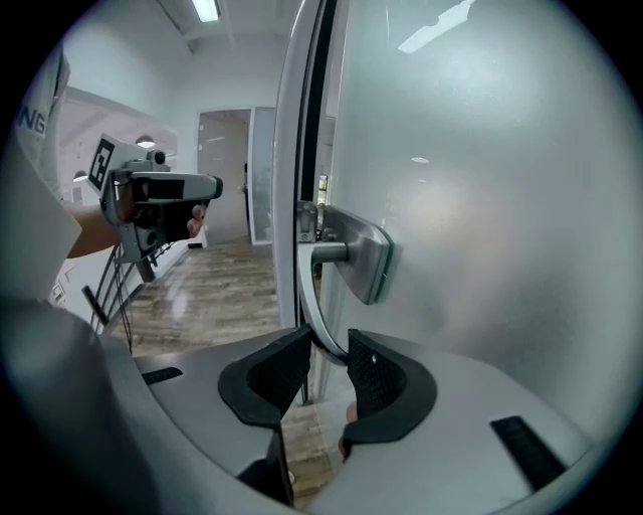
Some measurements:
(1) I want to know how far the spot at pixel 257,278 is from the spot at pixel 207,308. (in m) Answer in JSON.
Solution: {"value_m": 0.67}
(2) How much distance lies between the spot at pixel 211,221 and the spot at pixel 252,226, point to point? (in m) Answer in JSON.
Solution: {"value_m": 0.73}
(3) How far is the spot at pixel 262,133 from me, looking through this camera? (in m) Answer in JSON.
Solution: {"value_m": 1.84}
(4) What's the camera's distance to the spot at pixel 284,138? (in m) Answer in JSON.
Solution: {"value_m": 0.18}
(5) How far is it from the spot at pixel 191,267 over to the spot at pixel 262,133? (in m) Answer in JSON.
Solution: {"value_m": 2.25}
